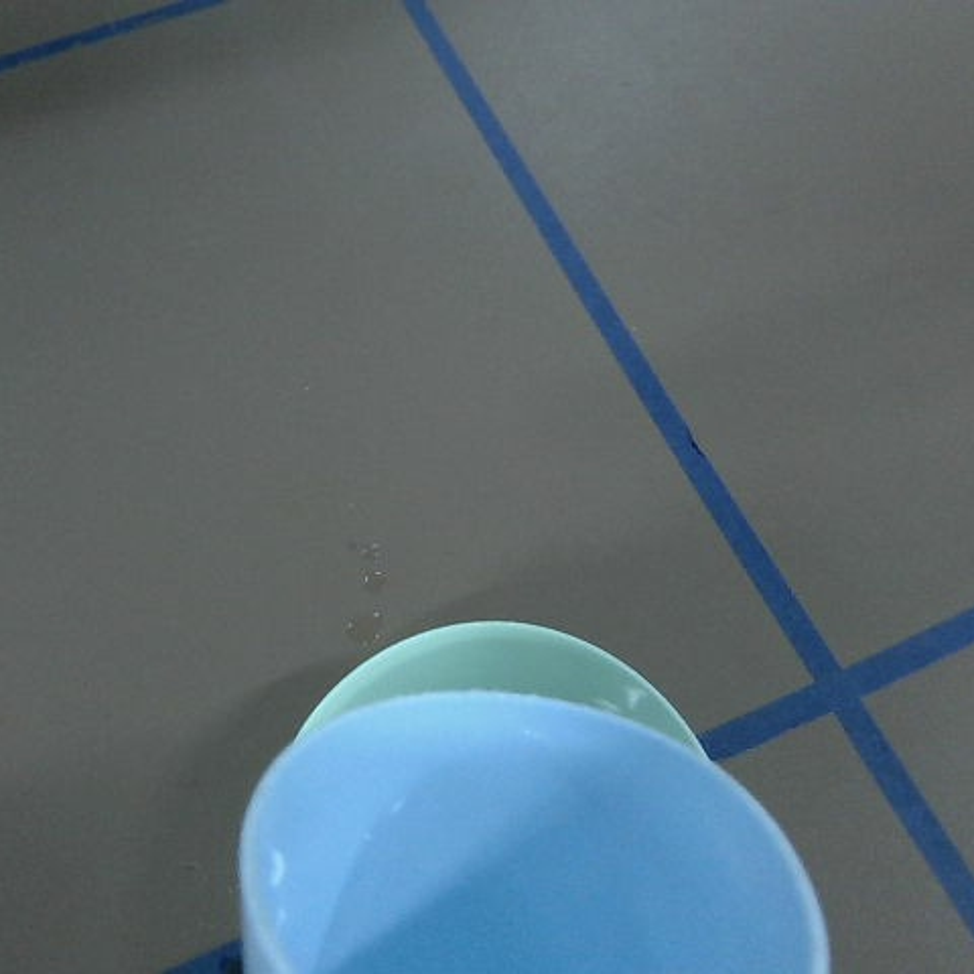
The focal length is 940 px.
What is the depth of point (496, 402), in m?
0.35
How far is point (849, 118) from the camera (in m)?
0.40
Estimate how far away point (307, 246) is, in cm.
38.2
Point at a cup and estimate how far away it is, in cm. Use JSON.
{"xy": [479, 830], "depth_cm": 17.0}
